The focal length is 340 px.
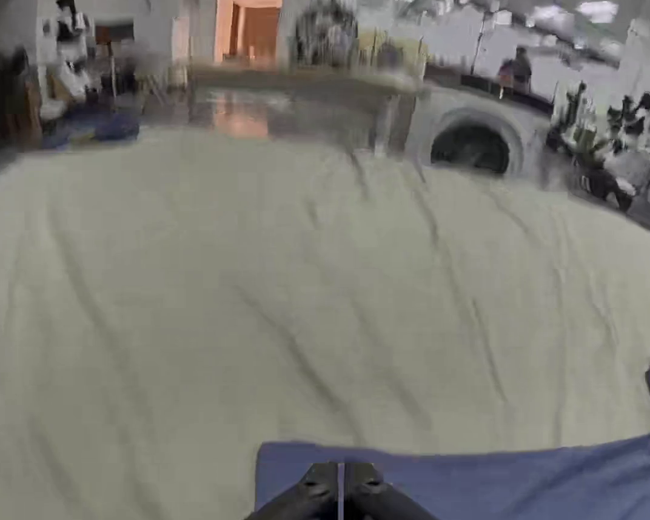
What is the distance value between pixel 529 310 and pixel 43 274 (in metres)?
0.592

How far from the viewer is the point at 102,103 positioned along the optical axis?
2820 millimetres

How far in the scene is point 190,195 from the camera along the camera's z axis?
50.6 cm

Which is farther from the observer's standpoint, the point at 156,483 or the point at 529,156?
the point at 529,156

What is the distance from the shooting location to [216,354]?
0.905ft

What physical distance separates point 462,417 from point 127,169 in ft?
2.156

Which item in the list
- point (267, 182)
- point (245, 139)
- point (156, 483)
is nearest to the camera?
point (156, 483)

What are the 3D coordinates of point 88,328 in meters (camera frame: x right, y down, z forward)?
(-0.222, 0.057, 0.271)

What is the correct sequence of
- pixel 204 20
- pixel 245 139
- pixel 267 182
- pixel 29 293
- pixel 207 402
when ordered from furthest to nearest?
pixel 204 20
pixel 245 139
pixel 267 182
pixel 29 293
pixel 207 402

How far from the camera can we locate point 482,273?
1.441 ft

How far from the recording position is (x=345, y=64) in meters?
1.162

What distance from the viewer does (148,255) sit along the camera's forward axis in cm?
37.0

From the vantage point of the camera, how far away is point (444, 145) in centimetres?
134.6

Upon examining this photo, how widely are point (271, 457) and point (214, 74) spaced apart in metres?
1.220

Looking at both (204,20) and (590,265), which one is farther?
(204,20)

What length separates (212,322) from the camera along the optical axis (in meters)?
0.305

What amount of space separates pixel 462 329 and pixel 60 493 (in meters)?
0.393

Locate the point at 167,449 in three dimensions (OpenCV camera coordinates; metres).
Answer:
(-0.113, 0.129, 0.201)

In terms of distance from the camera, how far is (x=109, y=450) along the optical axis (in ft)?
0.622

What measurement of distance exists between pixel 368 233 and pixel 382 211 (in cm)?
8.5

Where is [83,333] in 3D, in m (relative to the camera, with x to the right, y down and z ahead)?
(-0.225, 0.060, 0.266)

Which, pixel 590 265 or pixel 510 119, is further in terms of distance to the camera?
pixel 510 119

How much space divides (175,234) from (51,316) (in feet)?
0.601
